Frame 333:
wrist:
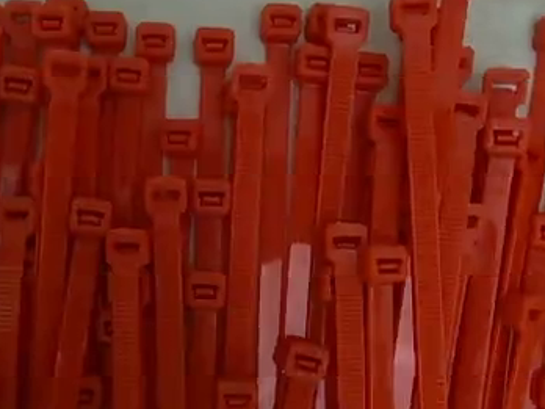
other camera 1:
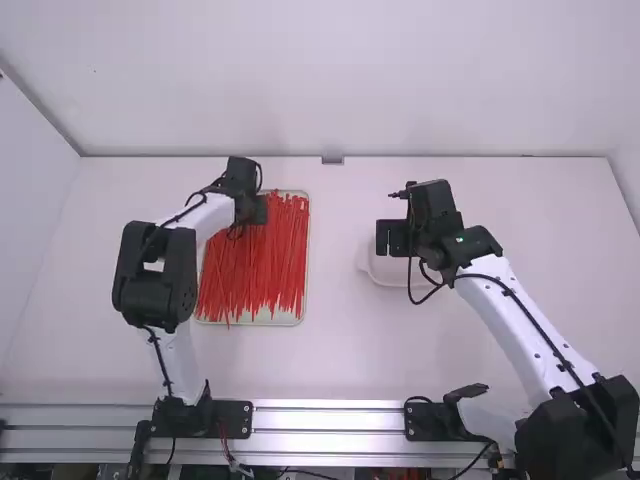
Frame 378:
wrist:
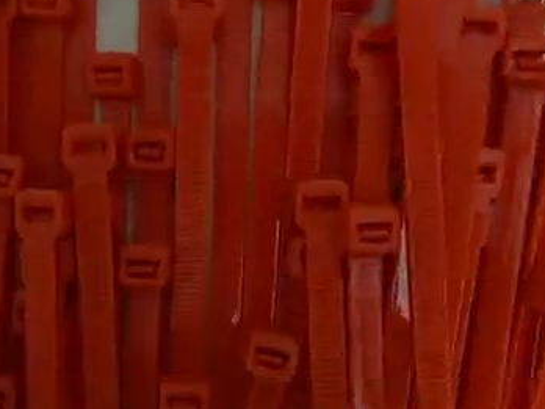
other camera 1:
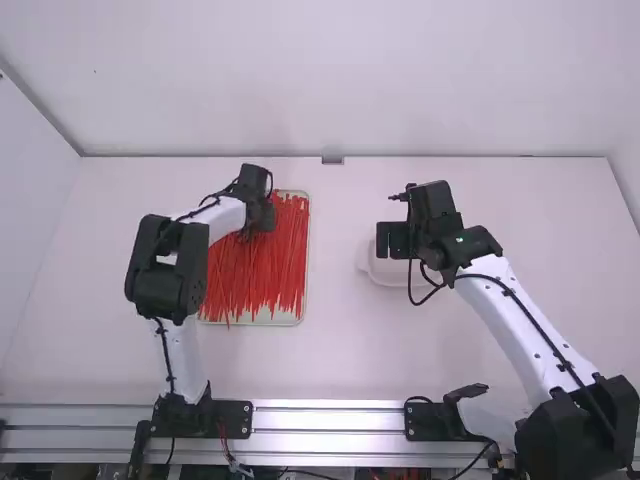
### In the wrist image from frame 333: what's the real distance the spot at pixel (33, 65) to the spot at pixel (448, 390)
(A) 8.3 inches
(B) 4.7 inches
(B) 4.7 inches

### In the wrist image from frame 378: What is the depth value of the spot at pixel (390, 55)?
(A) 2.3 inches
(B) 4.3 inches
(B) 4.3 inches

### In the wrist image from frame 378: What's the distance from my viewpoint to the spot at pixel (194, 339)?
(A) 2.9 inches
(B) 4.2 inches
(B) 4.2 inches

